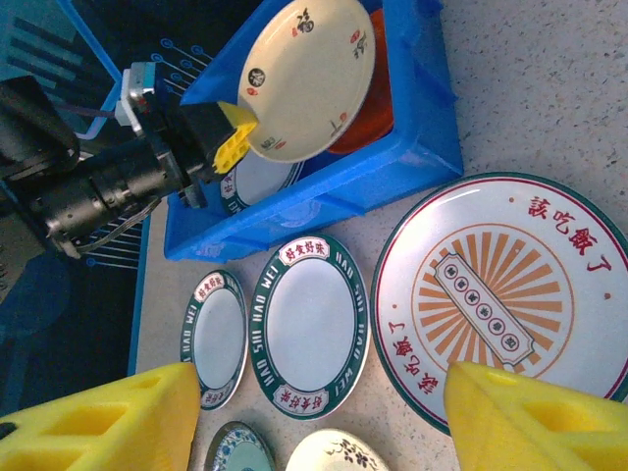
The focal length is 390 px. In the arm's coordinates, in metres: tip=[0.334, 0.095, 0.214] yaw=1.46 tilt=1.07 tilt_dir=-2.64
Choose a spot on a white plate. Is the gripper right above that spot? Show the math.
White plate: pixel (310, 63)
Going straight down, the gripper lands at: (569, 376)
Offset right in the image ≈ -0.130 m
Offset up in the image ≈ 0.266 m
Image right, in the arm's axes = (cos(yaw), sin(yaw)) = (cos(1.46), sin(1.46)) = (0.111, 0.994)
Image up, in the arm's axes = (-sin(yaw), cos(yaw)) = (-0.994, 0.111)
Move = offset right × image right + offset up × image up = -0.130 × (0.111, 0.994) + 0.266 × (-0.994, 0.111) = (-0.279, -0.100) m
Goal = tip + move = (0.334, 0.095) + (-0.279, -0.100) = (0.055, -0.005) m
Distance to move = √((-0.279)² + (-0.100)²) = 0.296 m
Lined up (within 0.02 m)? 0.296 ≥ 0.02, so no
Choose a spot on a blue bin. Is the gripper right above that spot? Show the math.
Blue bin: pixel (417, 157)
Going straight down, the gripper lands at: (569, 376)
Offset right in the image ≈ -0.044 m
Offset up in the image ≈ 0.137 m
Image right, in the arm's axes = (cos(yaw), sin(yaw)) = (cos(1.46), sin(1.46)) = (0.111, 0.994)
Image up, in the arm's axes = (-sin(yaw), cos(yaw)) = (-0.994, 0.111)
Move = offset right × image right + offset up × image up = -0.044 × (0.111, 0.994) + 0.137 × (-0.994, 0.111) = (-0.141, -0.029) m
Goal = tip + move = (0.334, 0.095) + (-0.141, -0.029) = (0.193, 0.066) m
Distance to move = √((-0.141)² + (-0.029)²) = 0.144 m
Lined up (within 0.02 m)? 0.144 ≥ 0.02, so no
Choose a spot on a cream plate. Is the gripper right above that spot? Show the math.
Cream plate: pixel (502, 274)
Going straight down, the gripper lands at: (569, 376)
Offset right in the image ≈ -0.027 m
Offset up in the image ≈ 0.065 m
Image right, in the arm's axes = (cos(yaw), sin(yaw)) = (cos(1.46), sin(1.46)) = (0.111, 0.994)
Image up, in the arm's axes = (-sin(yaw), cos(yaw)) = (-0.994, 0.111)
Move = offset right × image right + offset up × image up = -0.027 × (0.111, 0.994) + 0.065 × (-0.994, 0.111) = (-0.068, -0.020) m
Goal = tip + move = (0.334, 0.095) + (-0.068, -0.020) = (0.266, 0.075) m
Distance to move = √((-0.068)² + (-0.020)²) = 0.071 m
Lined up (within 0.02 m)? 0.071 ≥ 0.02, so no
